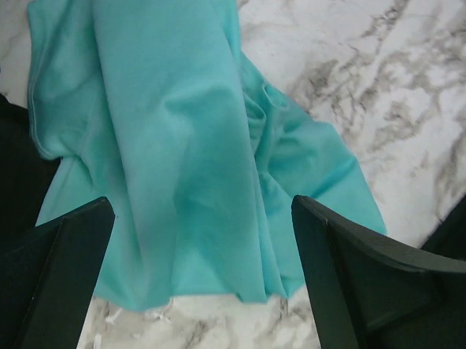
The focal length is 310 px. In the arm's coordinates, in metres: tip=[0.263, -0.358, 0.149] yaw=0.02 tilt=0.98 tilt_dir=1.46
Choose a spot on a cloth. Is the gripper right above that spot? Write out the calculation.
Cloth: at (165, 124)
Where the gripper would land: (185, 199)
Offset right in the picture ≈ -0.016 m
Offset up in the picture ≈ 0.046 m
Picture right, in the arm's axes = (cos(yaw), sin(yaw)) = (cos(0.02), sin(0.02)) = (1.000, 0.020)
Picture up, in the arm's axes = (-sin(yaw), cos(yaw)) = (-0.020, 1.000)
Move = offset right · picture right + offset up · picture up = -0.016 · (1.000, 0.020) + 0.046 · (-0.020, 1.000) = (-0.017, 0.046) m
New position = tip + move = (0.263, -0.358) + (-0.017, 0.046) = (0.246, -0.312) m
Distance to move = √((-0.017)² + 0.046²) = 0.049 m
Lined up (within 0.02 m)? 0.049 ≥ 0.02, so no
